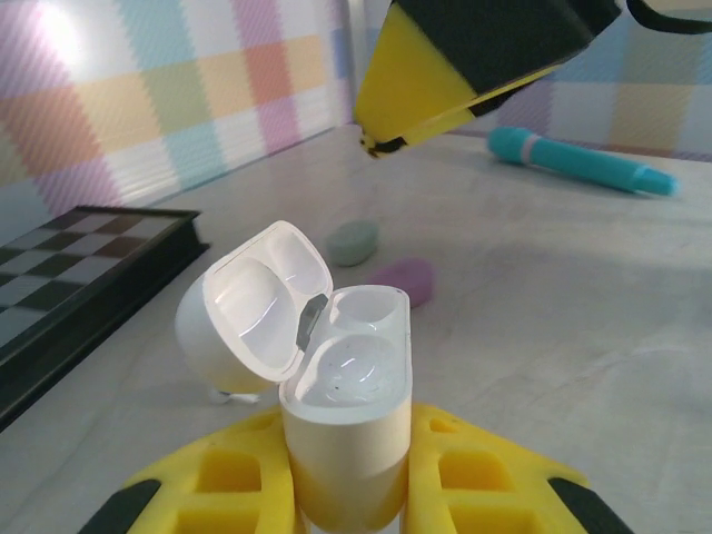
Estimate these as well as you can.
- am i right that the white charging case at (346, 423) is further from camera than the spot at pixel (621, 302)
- No.
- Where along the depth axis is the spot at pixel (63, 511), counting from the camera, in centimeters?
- 23.7 centimeters.
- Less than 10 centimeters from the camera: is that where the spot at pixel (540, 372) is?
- No.
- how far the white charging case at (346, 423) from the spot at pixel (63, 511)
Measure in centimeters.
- 26.1 centimeters.
